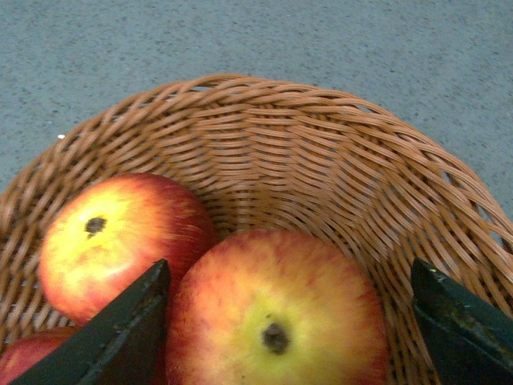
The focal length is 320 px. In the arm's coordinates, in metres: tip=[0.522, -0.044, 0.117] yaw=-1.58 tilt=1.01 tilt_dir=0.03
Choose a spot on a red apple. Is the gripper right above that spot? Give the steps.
Red apple: at (273, 308)
Spot straight below the gripper: (284, 264)
Gap right in the image ~ -0.004 m
Gap up in the image ~ -0.015 m
Image right, in the arm's axes = (cos(yaw), sin(yaw)) = (cos(-1.58), sin(-1.58)) = (-0.009, -1.000)
Image up, in the arm's axes = (-sin(yaw), cos(yaw)) = (1.000, -0.009)
Move = gap right * image right + gap up * image up = -0.004 * (-0.009, -1.000) + (-0.015) * (1.000, -0.009) = (-0.015, 0.004) m
New position = tip + move = (0.522, -0.044) + (-0.015, 0.004) = (0.507, -0.040) m
Length of the move = sqrt((-0.015)**2 + 0.004**2) = 0.016 m
Lined up (within 0.02 m)? 0.016 < 0.02, so yes
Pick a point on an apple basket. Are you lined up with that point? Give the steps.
Apple basket: at (275, 154)
Spot straight below the gripper: (284, 264)
Gap right in the image ~ -0.001 m
Gap up in the image ~ 0.078 m
Image right, in the arm's axes = (cos(yaw), sin(yaw)) = (cos(-1.58), sin(-1.58)) = (-0.009, -1.000)
Image up, in the arm's axes = (-sin(yaw), cos(yaw)) = (1.000, -0.009)
Move = gap right * image right + gap up * image up = -0.001 * (-0.009, -1.000) + 0.078 * (1.000, -0.009) = (0.078, 0.000) m
New position = tip + move = (0.522, -0.044) + (0.078, 0.000) = (0.600, -0.044) m
Length of the move = sqrt(0.078**2 + 0.000**2) = 0.078 m
Lined up (within 0.02 m)? 0.078 >= 0.02, so no
